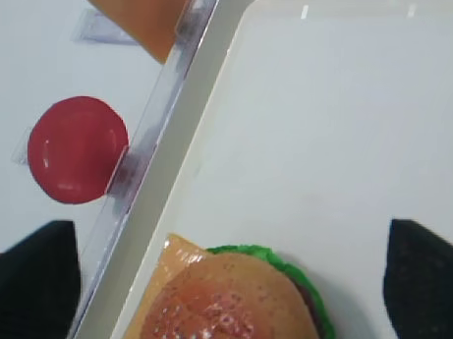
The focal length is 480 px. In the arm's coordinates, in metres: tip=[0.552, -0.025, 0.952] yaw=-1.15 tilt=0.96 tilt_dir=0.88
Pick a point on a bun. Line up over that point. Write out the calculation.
Bun: pixel (228, 334)
Going straight down, the gripper lands at: (401, 318)
Error right in the picture ≈ -0.048 m
Error up in the picture ≈ -0.012 m
Picture right, in the arm's axes = (cos(yaw), sin(yaw)) = (cos(-1.15), sin(-1.15)) = (0.408, -0.913)
Picture up, in the arm's axes = (-sin(yaw), cos(yaw)) = (0.913, 0.408)
Move = error right × picture right + error up × picture up = -0.048 × (0.408, -0.913) + (-0.012) × (0.913, 0.408) = (-0.031, 0.039) m
Target = tip + move = (0.552, -0.025) + (-0.031, 0.039) = (0.521, 0.014) m
Distance to move = √((-0.031)² + 0.039²) = 0.050 m
Lined up before the move (within 0.02 m)? 0.050 ≥ 0.02, so no
